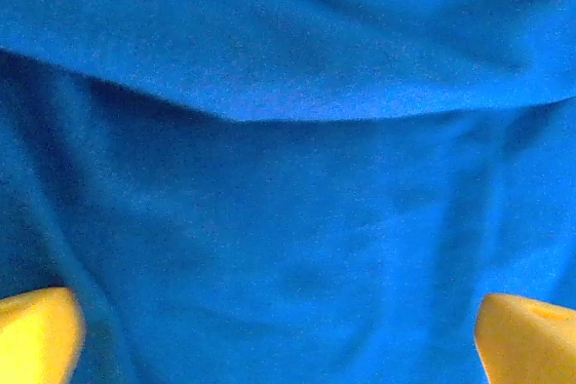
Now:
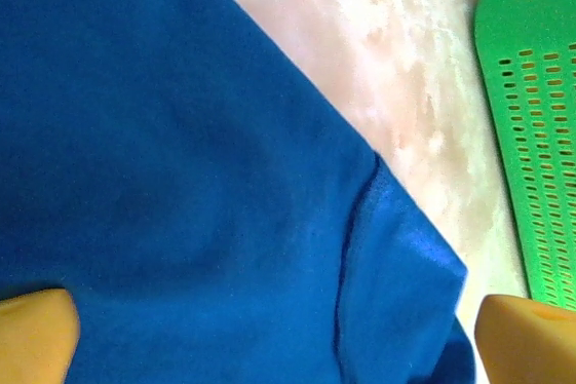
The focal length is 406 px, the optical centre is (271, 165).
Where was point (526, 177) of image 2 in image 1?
out of view
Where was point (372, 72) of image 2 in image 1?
out of view
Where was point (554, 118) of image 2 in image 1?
out of view
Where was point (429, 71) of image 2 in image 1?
out of view
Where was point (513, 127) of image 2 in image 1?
out of view
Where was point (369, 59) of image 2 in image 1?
out of view
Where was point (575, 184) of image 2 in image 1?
out of view
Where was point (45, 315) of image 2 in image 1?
on the gripper
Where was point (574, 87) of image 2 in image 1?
out of view
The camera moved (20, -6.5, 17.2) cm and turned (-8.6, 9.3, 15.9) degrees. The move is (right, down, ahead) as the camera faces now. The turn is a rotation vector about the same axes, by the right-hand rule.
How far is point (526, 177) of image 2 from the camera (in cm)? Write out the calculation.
Match in image 1: out of view, so can't triangulate
Depth by eye ≈ 26.2 cm
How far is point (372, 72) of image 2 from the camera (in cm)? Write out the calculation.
Match in image 1: out of view, so can't triangulate
Depth by eye ≈ 18.3 cm
